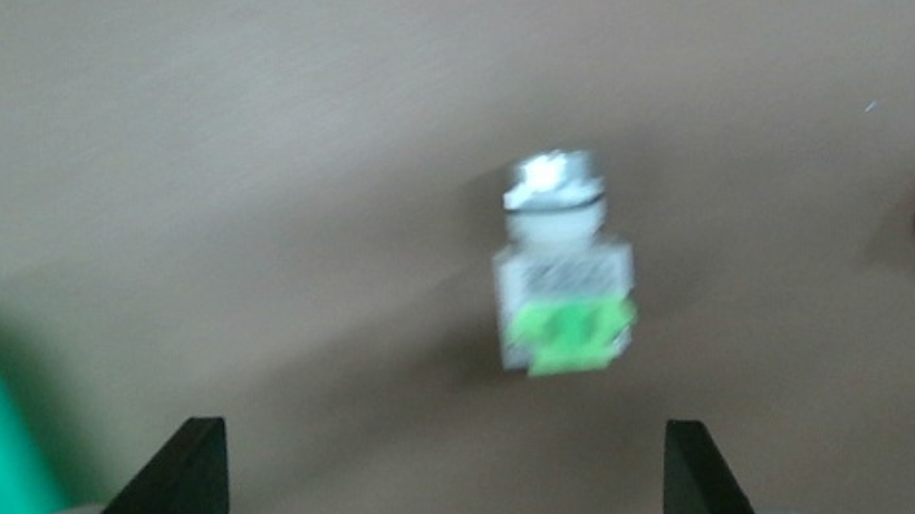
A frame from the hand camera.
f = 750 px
What offset, measured in the gripper's frame, separates the fingertips from the light-green button at [561, 286]?
(a) right: 2.9 centimeters, up: 2.0 centimeters and forward: 5.3 centimeters
(b) left: 2.9 centimeters, up: 2.0 centimeters and forward: 5.3 centimeters
a
